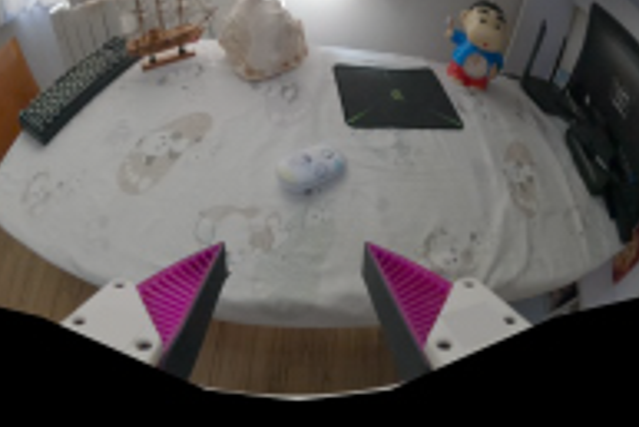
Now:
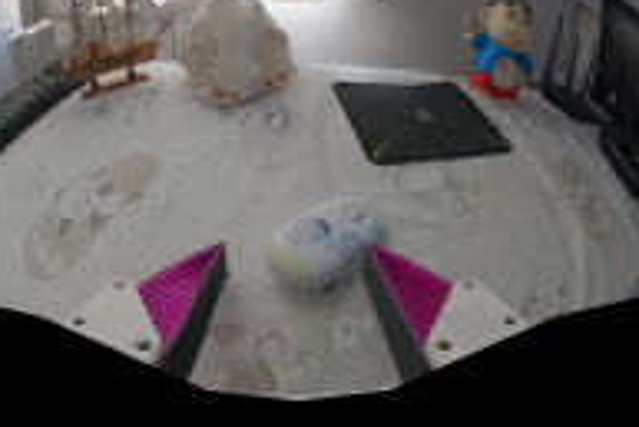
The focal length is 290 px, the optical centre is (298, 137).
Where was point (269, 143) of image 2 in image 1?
[283, 109]
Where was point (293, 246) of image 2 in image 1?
[289, 167]
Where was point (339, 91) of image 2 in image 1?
[337, 71]
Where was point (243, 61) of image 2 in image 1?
[268, 50]
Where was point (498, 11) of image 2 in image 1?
[473, 16]
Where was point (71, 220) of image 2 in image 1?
[154, 155]
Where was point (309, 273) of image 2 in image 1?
[296, 181]
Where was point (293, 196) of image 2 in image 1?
[294, 143]
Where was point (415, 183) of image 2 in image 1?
[374, 142]
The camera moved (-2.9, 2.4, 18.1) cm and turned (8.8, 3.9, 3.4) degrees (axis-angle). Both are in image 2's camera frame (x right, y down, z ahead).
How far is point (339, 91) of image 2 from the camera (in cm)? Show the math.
Same point in image 1: (337, 71)
Lens distortion: small
Without the rotation = (337, 71) rotated by (-8.8, -3.9, -3.4) degrees = (314, 115)
Parallax in x = 314 - 339 = -25 px
Pixels from centre = 314 - 298 = 16 px
Depth = (focal length · move right - pixels from centre · move ahead) / parallax = (290 · (-2.9) - 16 · 18.1) / (-25) = (-841 - 289.6) / (-25) = -1130.6 / (-25) = 45.2 cm
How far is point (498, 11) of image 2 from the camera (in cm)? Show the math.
Same point in image 1: (473, 16)
Lens distortion: too large to triangulate
Estimated depth ≈ 40.1 cm
